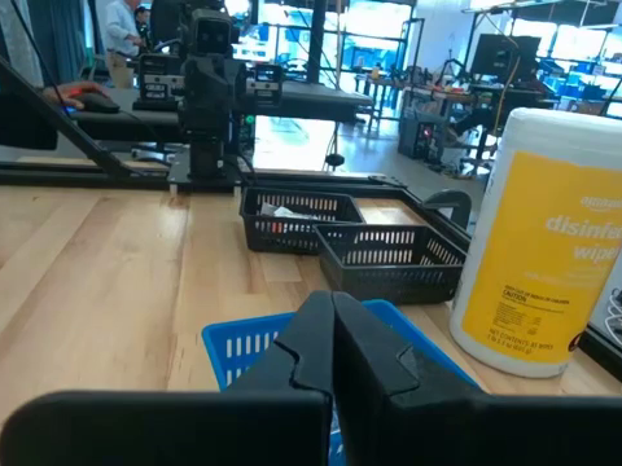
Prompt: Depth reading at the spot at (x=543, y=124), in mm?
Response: 308 mm

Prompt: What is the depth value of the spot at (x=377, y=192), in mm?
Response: 798 mm

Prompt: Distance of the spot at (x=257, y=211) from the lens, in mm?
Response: 604 mm

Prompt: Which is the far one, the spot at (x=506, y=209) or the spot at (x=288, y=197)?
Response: The spot at (x=288, y=197)

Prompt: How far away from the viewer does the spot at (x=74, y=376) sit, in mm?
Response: 303 mm

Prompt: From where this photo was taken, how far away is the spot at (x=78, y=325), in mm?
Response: 356 mm

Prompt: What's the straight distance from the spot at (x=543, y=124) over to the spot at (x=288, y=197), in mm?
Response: 364 mm

